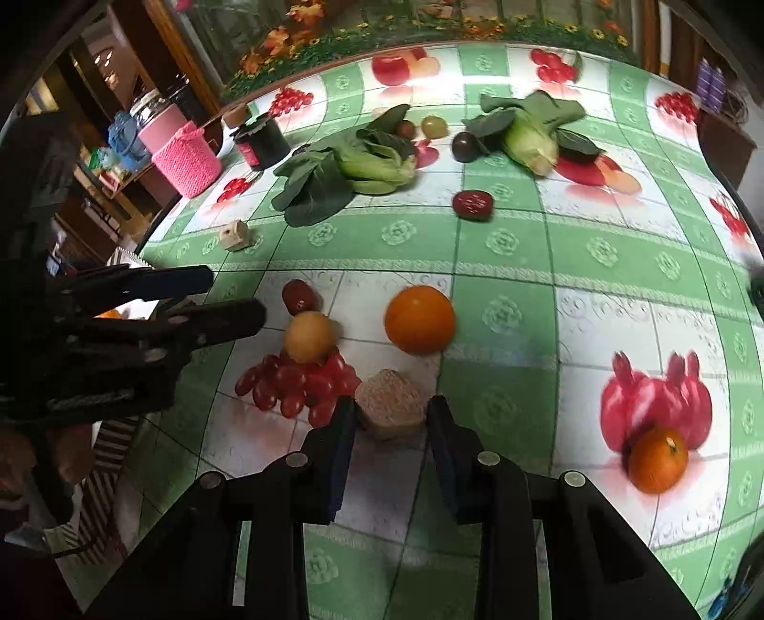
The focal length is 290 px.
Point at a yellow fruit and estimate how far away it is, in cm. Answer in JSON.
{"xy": [309, 336], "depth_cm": 14.1}
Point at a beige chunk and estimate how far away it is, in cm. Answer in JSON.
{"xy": [390, 403], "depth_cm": 11.7}
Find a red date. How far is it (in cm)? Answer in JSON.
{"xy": [299, 296], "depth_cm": 16.3}
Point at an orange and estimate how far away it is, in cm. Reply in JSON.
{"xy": [419, 318], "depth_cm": 12.5}
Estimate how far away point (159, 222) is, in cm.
33.4
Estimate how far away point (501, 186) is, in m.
0.190
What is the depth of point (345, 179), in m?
0.201
